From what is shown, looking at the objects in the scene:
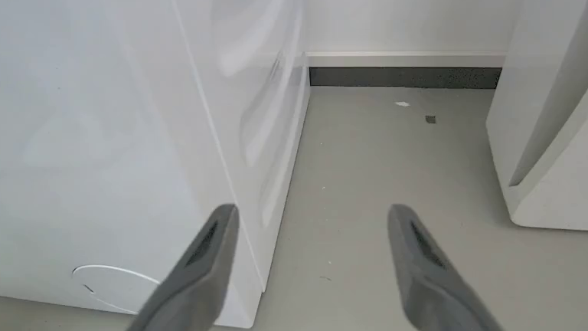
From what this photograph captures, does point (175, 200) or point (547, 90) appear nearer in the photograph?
point (175, 200)

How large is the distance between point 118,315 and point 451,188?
47.8 centimetres

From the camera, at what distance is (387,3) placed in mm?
640

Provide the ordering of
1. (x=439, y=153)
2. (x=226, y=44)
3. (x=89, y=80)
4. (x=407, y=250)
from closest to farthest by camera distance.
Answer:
(x=407, y=250) < (x=89, y=80) < (x=226, y=44) < (x=439, y=153)

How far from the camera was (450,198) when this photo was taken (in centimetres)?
53.5

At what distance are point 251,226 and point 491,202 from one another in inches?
14.09

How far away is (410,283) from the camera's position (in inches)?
3.42

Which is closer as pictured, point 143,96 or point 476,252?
point 143,96

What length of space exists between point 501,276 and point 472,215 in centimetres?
9.5

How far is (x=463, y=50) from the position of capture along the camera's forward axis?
2.190 ft

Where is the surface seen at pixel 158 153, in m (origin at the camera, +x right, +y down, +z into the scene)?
(-0.077, -0.007, 0.218)

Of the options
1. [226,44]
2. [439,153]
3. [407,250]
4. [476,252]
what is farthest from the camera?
[439,153]

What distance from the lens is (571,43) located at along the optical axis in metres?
0.343

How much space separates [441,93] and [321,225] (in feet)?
1.229

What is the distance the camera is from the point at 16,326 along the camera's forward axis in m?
0.451

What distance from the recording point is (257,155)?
0.378 meters

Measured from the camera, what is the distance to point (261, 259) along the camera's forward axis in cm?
40.8

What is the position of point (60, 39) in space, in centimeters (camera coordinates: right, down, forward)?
(-10.4, -5.6, 17.4)

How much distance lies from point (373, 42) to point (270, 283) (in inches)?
18.24

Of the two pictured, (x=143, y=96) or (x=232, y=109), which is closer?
(x=143, y=96)

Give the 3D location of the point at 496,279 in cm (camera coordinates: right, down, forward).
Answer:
(24.5, 13.7, 43.9)

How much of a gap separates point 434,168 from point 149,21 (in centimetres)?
49.1

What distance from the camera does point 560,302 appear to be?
40.8 centimetres
